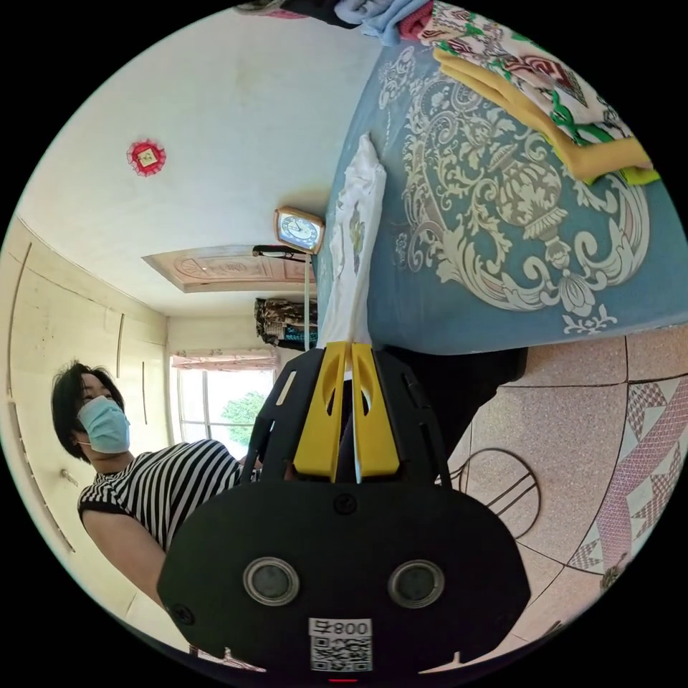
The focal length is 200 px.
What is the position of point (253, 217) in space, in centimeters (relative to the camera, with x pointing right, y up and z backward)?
(-71.1, 102.1, -124.2)

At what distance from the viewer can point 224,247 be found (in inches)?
63.78

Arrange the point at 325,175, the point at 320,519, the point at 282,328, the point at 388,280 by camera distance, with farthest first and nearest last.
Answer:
the point at 282,328
the point at 325,175
the point at 388,280
the point at 320,519

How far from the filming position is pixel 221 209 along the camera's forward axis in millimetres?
1087

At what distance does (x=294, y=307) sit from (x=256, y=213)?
5.679 ft

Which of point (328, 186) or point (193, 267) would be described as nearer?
point (328, 186)

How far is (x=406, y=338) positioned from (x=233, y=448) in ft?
14.895

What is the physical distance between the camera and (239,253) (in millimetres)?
1780

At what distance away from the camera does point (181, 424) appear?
3.287 m

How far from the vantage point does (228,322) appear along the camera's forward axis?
3458mm

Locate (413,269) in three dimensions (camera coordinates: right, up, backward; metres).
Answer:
(0.114, 0.136, -0.309)

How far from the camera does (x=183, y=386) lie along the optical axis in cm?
333.7

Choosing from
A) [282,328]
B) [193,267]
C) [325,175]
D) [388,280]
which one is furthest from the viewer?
[282,328]

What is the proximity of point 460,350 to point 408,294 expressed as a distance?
130 millimetres

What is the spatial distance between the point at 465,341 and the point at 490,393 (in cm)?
28.5

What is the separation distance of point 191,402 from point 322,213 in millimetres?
4247

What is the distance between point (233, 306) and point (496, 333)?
145.92 inches

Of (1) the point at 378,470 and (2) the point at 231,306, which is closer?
(1) the point at 378,470

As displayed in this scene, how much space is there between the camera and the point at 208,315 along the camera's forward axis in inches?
132.37

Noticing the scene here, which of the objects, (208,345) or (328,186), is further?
(208,345)

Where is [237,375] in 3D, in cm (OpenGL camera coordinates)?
(-215.0, -49.0, -362.0)

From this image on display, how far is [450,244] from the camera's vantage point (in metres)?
0.218

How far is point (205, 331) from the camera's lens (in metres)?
3.335
